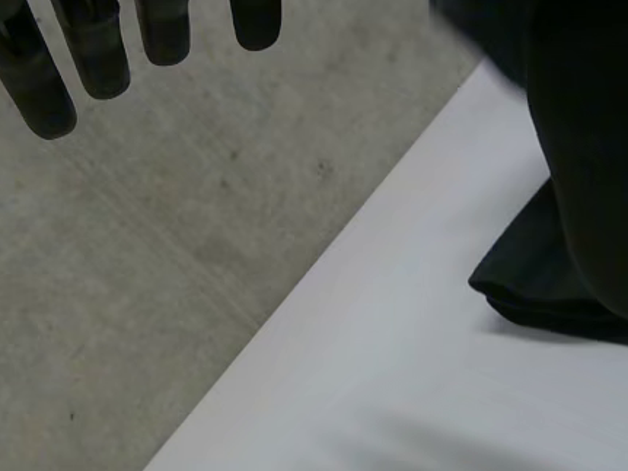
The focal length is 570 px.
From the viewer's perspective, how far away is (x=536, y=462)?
25.4 centimetres

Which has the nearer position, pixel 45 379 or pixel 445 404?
pixel 445 404

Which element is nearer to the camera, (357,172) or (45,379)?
(45,379)

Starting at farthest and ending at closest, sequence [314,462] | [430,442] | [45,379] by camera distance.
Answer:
1. [45,379]
2. [314,462]
3. [430,442]

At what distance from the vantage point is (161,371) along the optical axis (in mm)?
634

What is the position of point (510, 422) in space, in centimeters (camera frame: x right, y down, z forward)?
(9.6, 9.1, 28.3)

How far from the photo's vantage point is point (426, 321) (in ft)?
1.349

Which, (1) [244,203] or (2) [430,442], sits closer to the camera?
(2) [430,442]

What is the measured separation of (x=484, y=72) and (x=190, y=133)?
43.0cm

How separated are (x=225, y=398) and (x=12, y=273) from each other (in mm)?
260

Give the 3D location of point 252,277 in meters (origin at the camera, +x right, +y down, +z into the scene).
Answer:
(-0.076, 0.052, 0.696)

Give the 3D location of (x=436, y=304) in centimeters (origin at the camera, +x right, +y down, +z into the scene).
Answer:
(8.8, 5.0, 42.1)

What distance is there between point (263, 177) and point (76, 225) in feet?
0.757

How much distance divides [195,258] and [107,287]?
4.21 inches

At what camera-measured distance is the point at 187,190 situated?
0.671 meters

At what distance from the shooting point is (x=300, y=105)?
749 mm

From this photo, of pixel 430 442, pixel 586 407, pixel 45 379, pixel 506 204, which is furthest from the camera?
pixel 45 379

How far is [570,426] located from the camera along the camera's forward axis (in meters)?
0.257

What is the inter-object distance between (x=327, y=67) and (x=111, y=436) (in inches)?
20.91

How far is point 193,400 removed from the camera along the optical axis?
646 millimetres

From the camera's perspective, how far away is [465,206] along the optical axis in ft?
1.696

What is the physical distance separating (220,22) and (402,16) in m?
0.276

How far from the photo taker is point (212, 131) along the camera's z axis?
27.26 inches
